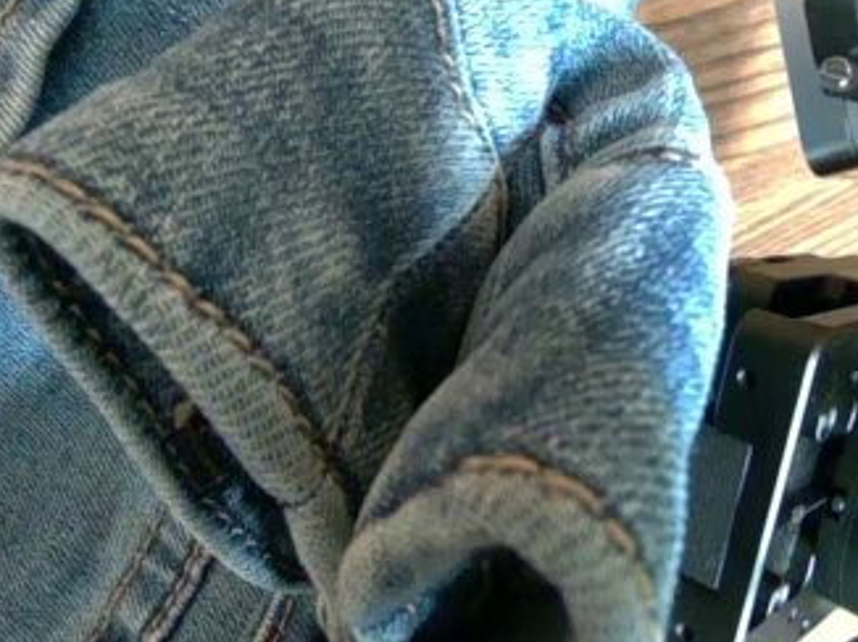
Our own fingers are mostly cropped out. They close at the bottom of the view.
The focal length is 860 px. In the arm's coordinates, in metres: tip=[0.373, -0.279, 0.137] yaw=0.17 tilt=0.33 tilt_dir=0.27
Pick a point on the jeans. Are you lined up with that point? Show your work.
Jeans: pixel (403, 240)
Going straight down, the gripper lands at: (271, 232)
Offset right in the image ≈ 0.003 m
Offset up in the image ≈ 0.036 m
Image right, in the arm's axes = (cos(yaw), sin(yaw)) = (cos(0.17), sin(0.17)) = (0.986, 0.169)
Image up, in the arm's axes = (-sin(yaw), cos(yaw)) = (-0.169, 0.986)
Move = offset right × image right + offset up × image up = 0.003 × (0.986, 0.169) + 0.036 × (-0.169, 0.986) = (-0.003, 0.036) m
Goal = tip + move = (0.373, -0.279) + (-0.003, 0.036) = (0.370, -0.243) m
Distance to move = √((-0.003)² + 0.036²) = 0.036 m
Lined up (within 0.02 m)? 0.036 ≥ 0.02, so no
